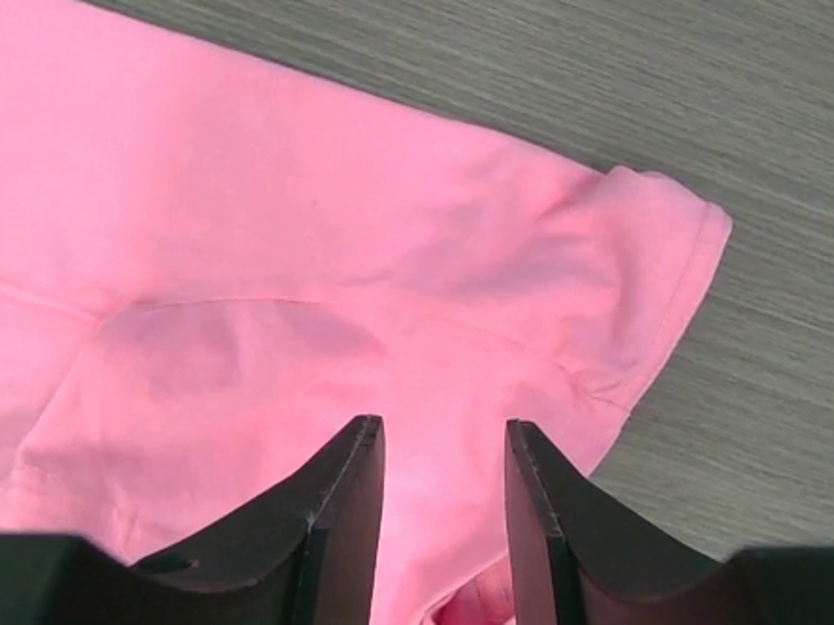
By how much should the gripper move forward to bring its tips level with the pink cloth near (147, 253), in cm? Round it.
The pink cloth near (147, 253): 14 cm.
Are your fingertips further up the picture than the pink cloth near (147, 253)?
No.
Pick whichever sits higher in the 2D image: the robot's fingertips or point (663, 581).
In the 2D image, the robot's fingertips appear higher than point (663, 581).
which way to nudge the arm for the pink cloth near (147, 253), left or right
Left, no doubt.
